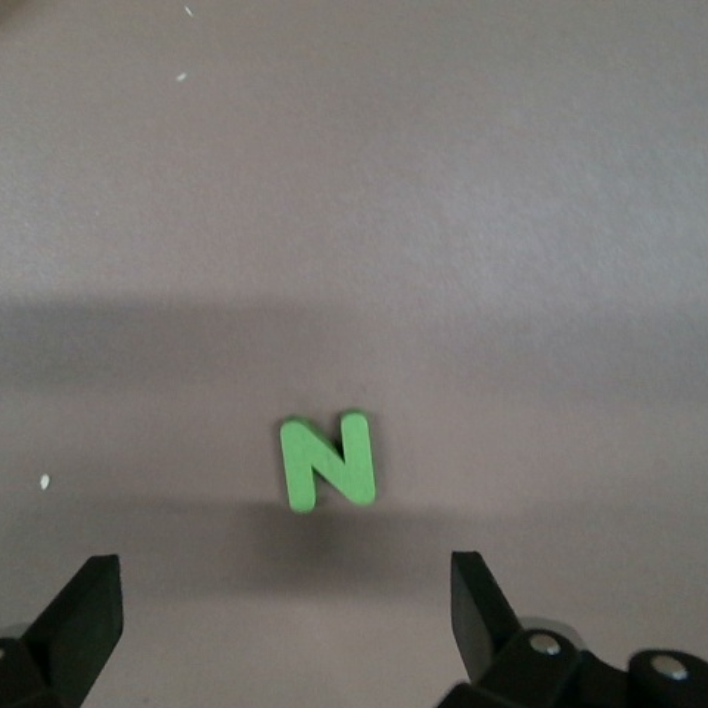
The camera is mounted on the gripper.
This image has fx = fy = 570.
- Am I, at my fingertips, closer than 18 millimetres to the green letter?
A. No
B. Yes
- A
